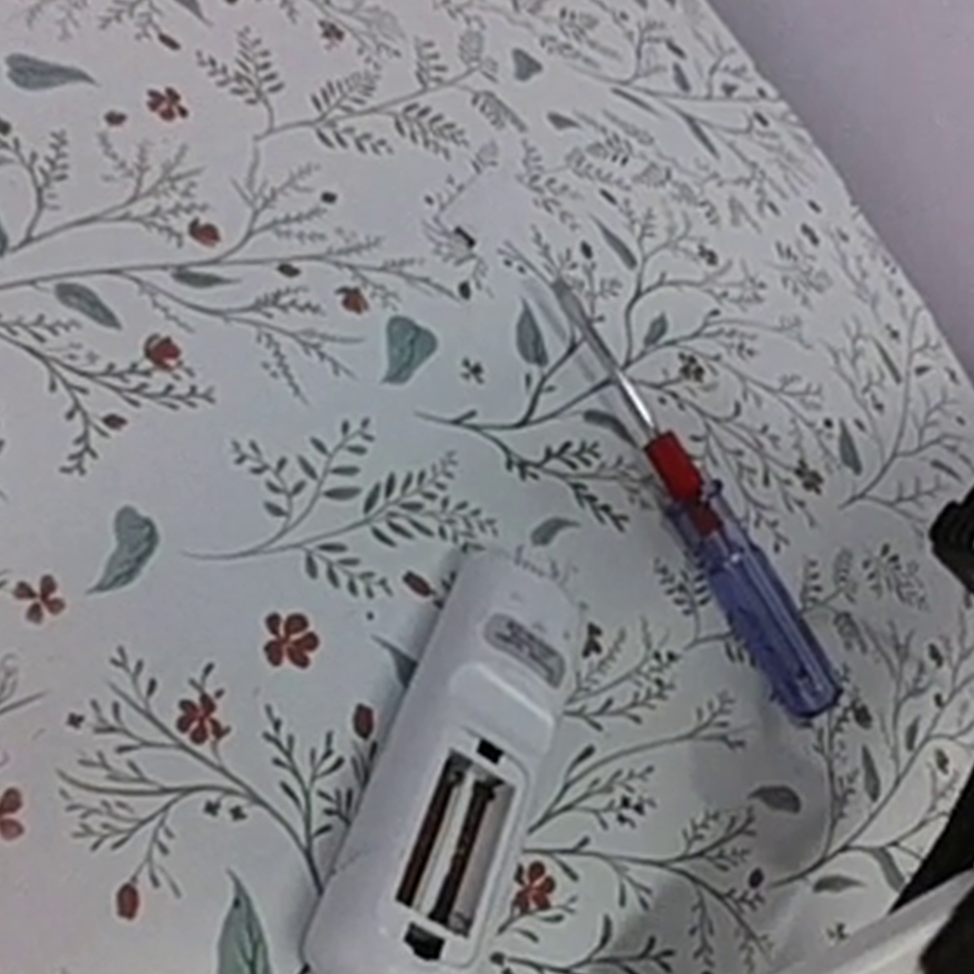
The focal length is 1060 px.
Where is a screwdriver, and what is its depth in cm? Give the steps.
Pixel: (745, 583)
Endpoints: (563, 282), (821, 711)
Size in pixels = sqrt((821 - 563)^2 + (711 - 282)^2) = 501 px
True size ≈ 19.7 cm
Depth = focal length * true size / size in pixels = 1060 * 19.7 / 501 = 41.7 cm
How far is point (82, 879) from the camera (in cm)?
21.0
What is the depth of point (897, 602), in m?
0.48
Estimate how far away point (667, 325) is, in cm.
45.8
